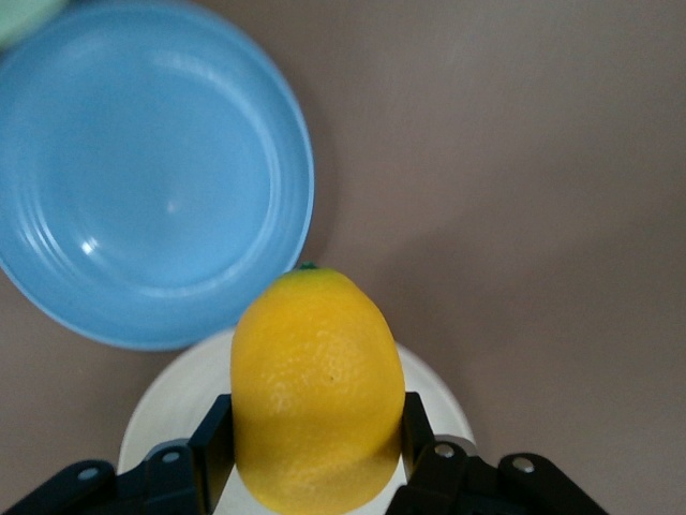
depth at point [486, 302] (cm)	26.9
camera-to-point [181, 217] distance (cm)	25.3
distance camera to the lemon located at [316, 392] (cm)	12.2
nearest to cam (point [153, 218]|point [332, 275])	point [332, 275]
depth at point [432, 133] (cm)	25.5
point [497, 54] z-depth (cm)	24.9
